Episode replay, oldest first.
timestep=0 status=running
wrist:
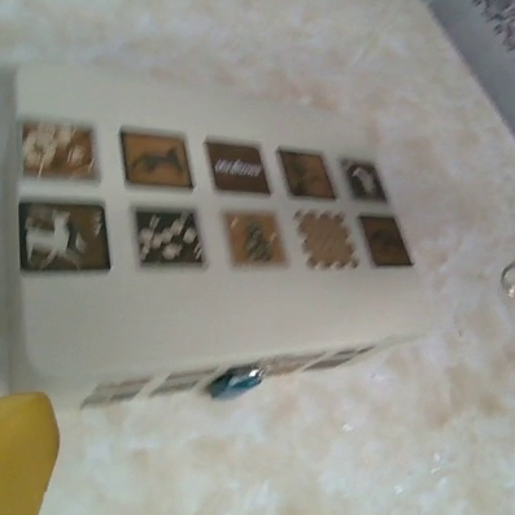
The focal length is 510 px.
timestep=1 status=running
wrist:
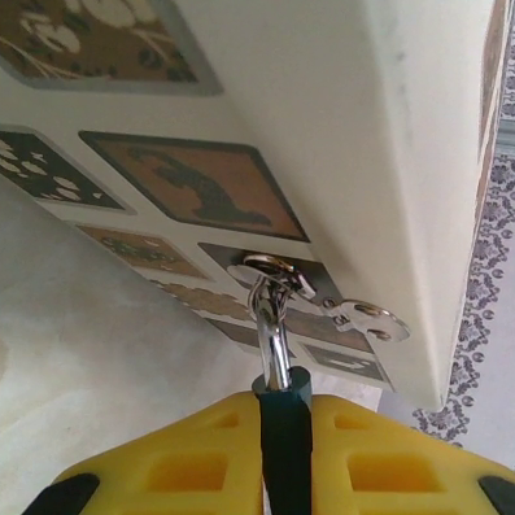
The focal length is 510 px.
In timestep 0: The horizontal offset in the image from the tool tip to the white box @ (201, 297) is 4 centimeters to the left.
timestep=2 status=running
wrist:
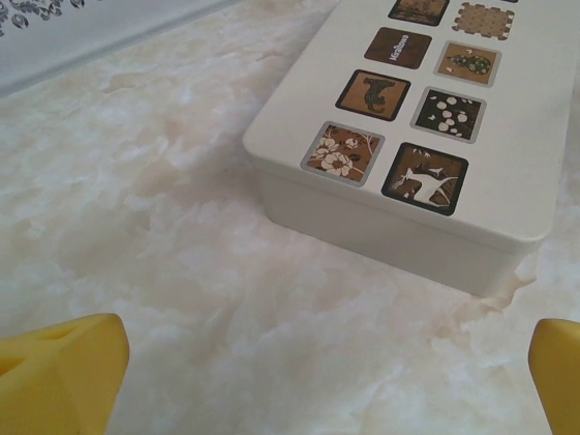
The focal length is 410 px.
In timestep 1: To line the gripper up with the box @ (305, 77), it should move 0 centimeters to the right and 6 centimeters up.
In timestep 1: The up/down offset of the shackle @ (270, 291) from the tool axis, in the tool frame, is 2 centimeters up.
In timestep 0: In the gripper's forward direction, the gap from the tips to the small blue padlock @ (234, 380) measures 16 centimeters.
